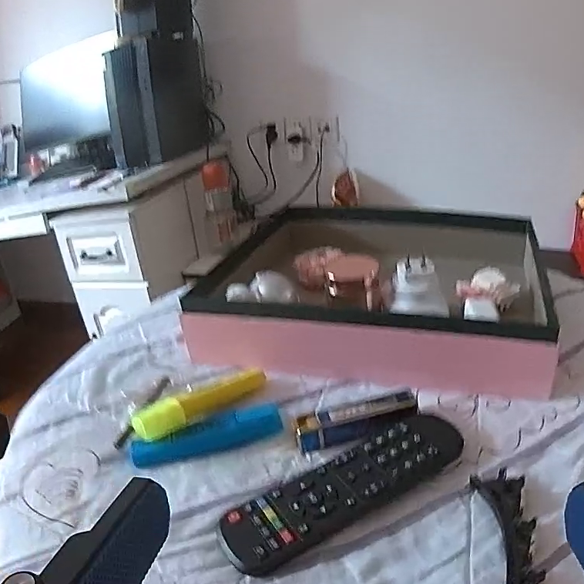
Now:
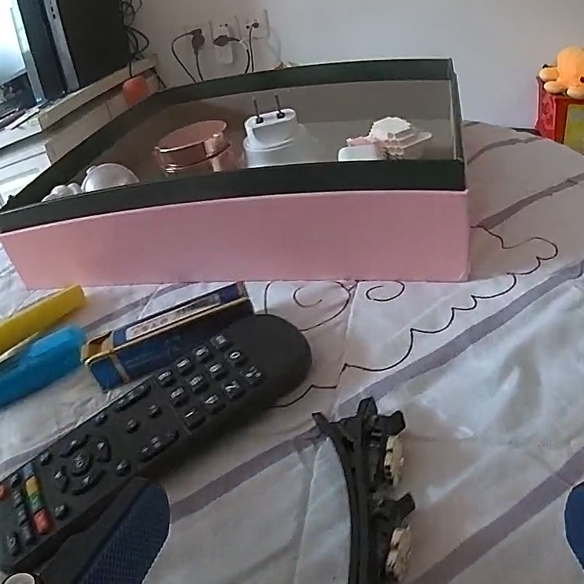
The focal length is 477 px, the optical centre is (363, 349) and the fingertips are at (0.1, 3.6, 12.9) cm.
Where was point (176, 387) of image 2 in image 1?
[378, 455]
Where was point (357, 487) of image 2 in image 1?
[505, 516]
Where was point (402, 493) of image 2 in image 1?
[529, 518]
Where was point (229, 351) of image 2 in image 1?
[412, 434]
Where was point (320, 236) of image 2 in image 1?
[459, 364]
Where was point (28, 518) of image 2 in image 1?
[272, 534]
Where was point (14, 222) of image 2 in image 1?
[191, 308]
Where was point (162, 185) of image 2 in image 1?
[337, 310]
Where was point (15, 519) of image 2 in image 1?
[259, 535]
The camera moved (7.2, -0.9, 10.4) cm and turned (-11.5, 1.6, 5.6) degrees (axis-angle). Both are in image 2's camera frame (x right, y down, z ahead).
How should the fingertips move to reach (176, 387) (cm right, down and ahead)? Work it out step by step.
In image 1: (378, 455)
Lens distortion: small
Without the rotation = (378, 455) rotated by (11.5, -1.6, -5.6) degrees = (370, 356)
Shift in x = 370 - 176 = 194 px
Pixels from centre = 370 - 363 = 7 px
Depth = (focal length × move right - pixels from centre × move ahead) / shift = (477 × 7.2 - 7 × 10.4) / 194 = (3434.4 - 72.8) / 194 = 3361.6 / 194 = 17.3 cm
Right of the camera ≈ -7.2 cm
Down from the camera ≈ 1.5 cm
Offset = (right, down, depth) - fingertips = (-7.2, 1.5, 17.3) - (0.1, 3.6, 12.9) = (-7.3, -2.1, 4.4) cm
If I closed now, would that point be between the fingertips? no
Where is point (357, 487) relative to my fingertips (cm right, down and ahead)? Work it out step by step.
In image 1: (505, 516)
Lens distortion: too large to triangulate
Depth ≈ 13.3 cm
Right of the camera ≈ -0.2 cm
Down from the camera ≈ 4.0 cm
Offset = (right, down, depth) - fingertips = (-0.2, 4.0, 13.3) - (0.1, 3.6, 12.9) = (-0.3, 0.4, 0.4) cm
If I closed now, would that point be between the fingertips? yes
